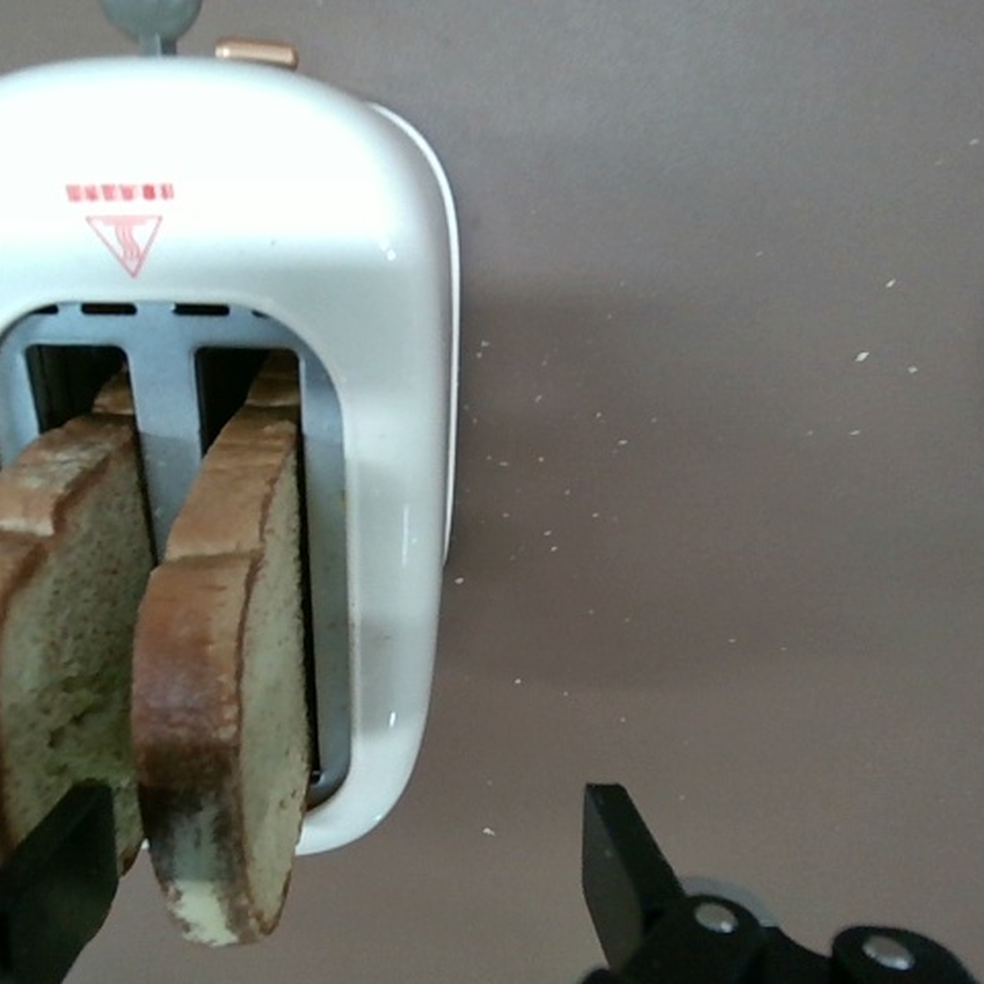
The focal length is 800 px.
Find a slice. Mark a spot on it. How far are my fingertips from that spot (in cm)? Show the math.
Where the fingertips would meet: pixel (352, 801), depth ≈ 16.4 cm
Slice: pixel (220, 712), depth ≈ 13.6 cm
Forward = object depth − fingertip depth = 13.6 − 16.4 = -2.8 cm
Right of the fingertips ≈ -2.1 cm
Down from the fingertips ≈ -2.6 cm
Distance = √(forward² + right² + down²) = √((-2.8)² + (-2.1)² + (-2.6)²) = 4.4 cm
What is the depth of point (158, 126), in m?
0.165
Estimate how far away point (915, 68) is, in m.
0.290
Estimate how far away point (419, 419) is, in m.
0.191
